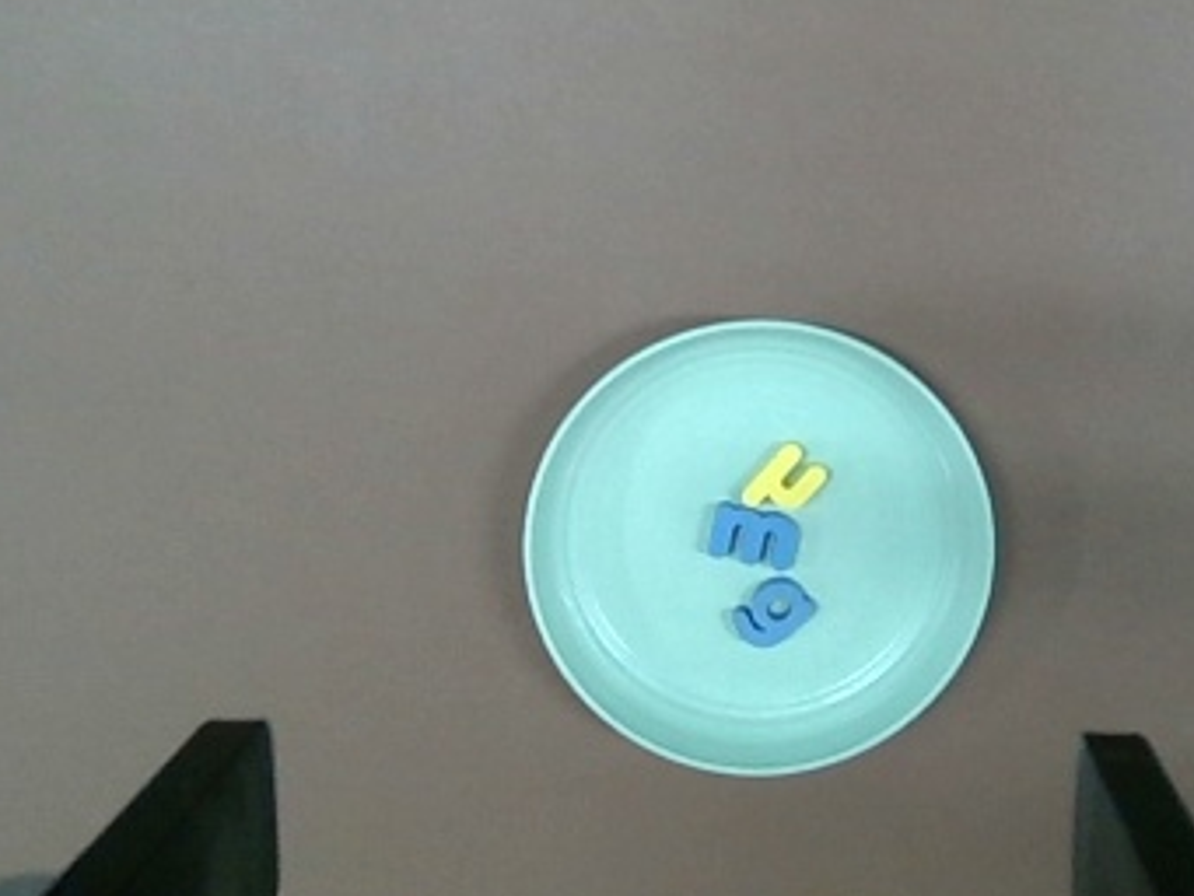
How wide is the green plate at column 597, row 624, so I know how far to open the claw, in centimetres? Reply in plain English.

The green plate at column 597, row 624 is roughly 20.1 centimetres across.

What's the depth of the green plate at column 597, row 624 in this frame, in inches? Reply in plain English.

The depth of the green plate at column 597, row 624 is 23.4 inches.

